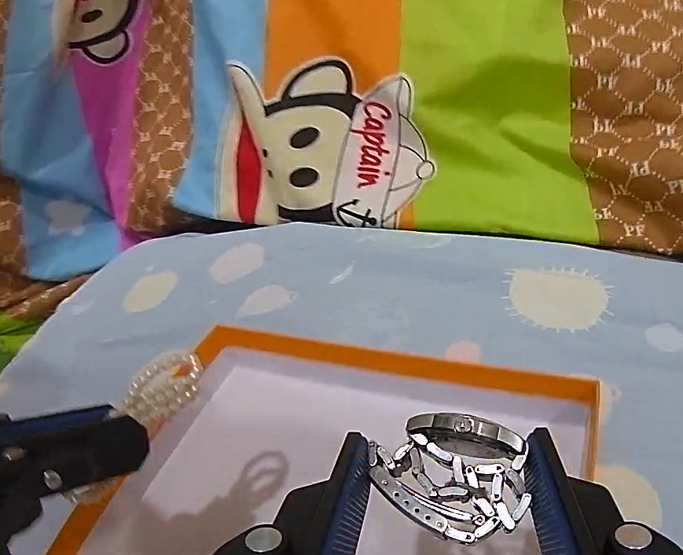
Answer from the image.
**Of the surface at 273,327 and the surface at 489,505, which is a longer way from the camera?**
The surface at 273,327 is farther.

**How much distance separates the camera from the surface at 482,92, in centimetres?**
I'd say 38.3 cm.

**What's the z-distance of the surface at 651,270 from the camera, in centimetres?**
Depth: 27.3 cm.

